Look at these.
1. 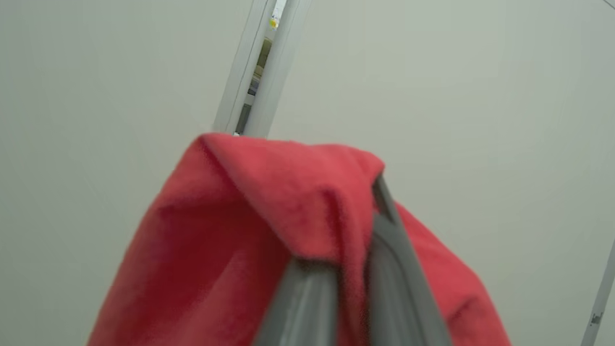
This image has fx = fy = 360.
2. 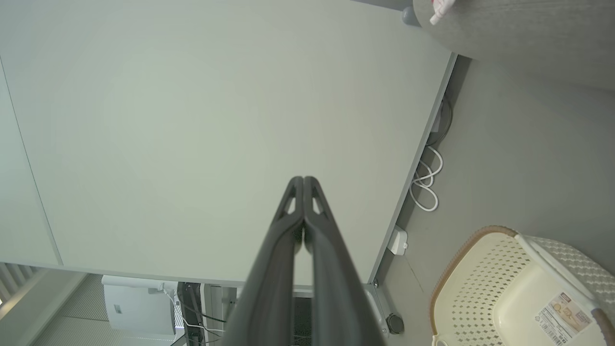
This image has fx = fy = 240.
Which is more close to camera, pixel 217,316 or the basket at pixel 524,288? The basket at pixel 524,288
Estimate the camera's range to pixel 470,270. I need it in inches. Approximately 17.3 in
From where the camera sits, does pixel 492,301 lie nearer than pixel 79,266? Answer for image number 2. Yes
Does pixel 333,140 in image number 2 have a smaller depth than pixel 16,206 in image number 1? No
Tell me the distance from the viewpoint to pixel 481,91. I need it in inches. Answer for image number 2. Approximately 23.6 in
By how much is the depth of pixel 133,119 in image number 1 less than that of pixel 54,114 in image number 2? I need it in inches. 4.2 in
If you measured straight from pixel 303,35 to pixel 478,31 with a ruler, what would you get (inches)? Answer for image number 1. Approximately 14.0 in
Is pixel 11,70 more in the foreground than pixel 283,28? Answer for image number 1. Yes
